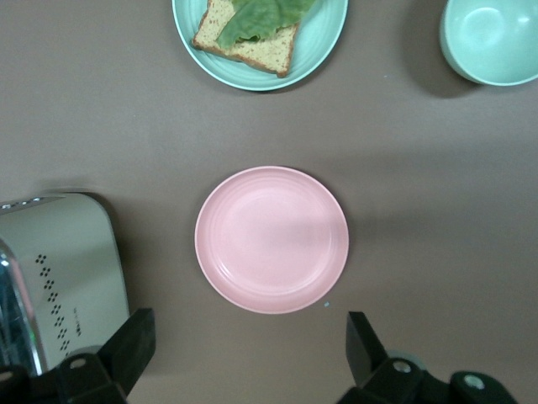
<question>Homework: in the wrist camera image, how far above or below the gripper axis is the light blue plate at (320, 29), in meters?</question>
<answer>up 0.250 m</answer>
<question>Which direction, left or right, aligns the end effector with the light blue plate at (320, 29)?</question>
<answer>right</answer>
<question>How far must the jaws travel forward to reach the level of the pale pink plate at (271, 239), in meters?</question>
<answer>0.278 m</answer>
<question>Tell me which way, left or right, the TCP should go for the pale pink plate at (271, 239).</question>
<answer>right</answer>
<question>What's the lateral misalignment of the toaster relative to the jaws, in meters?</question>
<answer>left 0.204 m</answer>
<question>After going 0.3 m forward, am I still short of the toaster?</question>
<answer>nope</answer>
